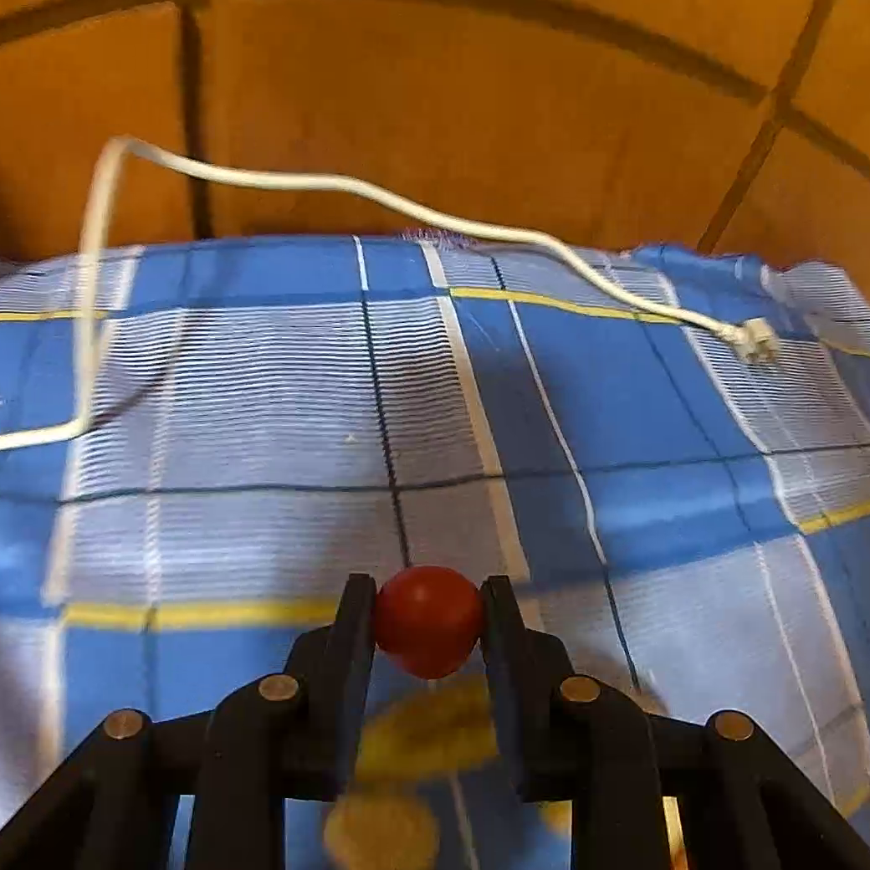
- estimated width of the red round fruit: 1.0in
